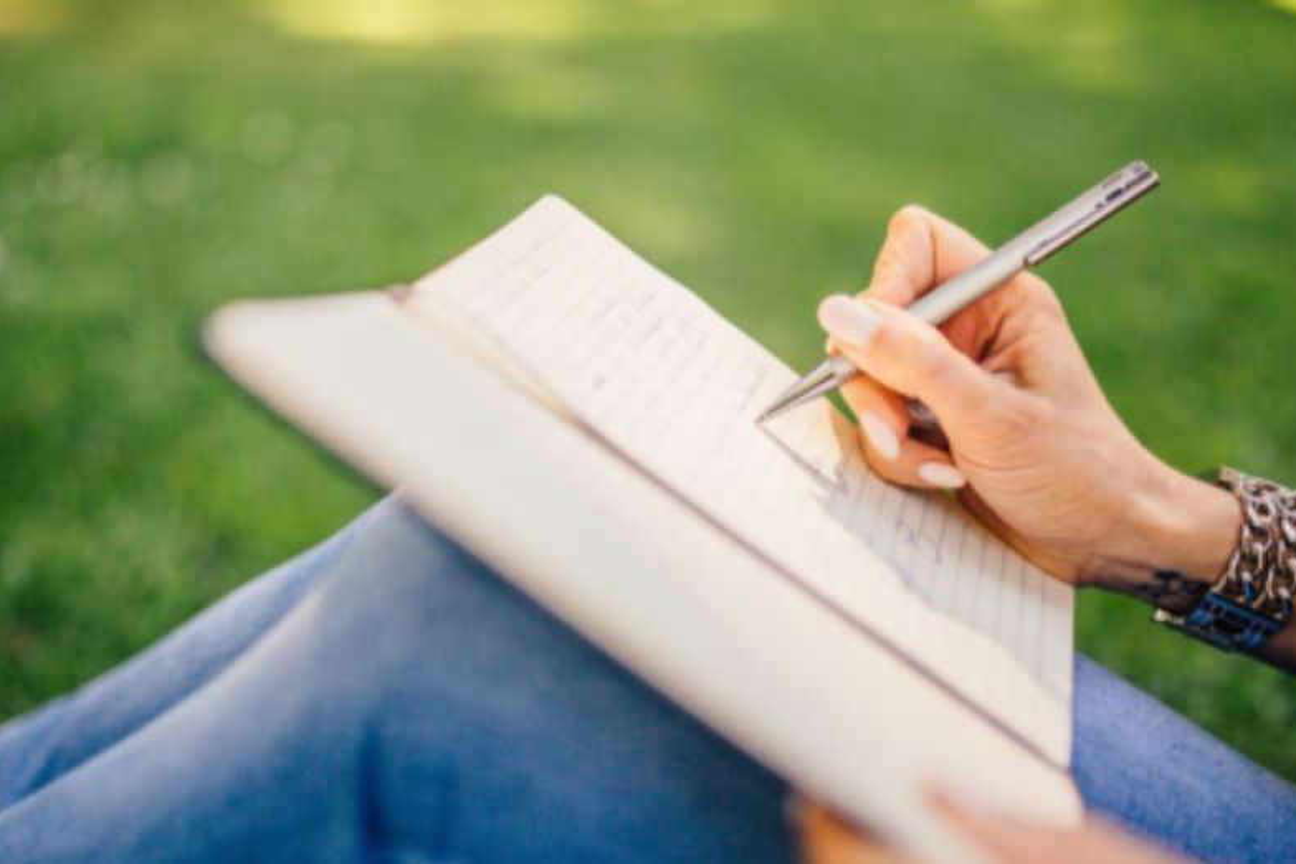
The notebook page at pixel 757,471 sits 13.3 in from the camera.
The bracelet at pixel 1253,569 sits 14.8 in from the camera.
The silver pen at pixel 992,271 sits 15.4 in from the camera.
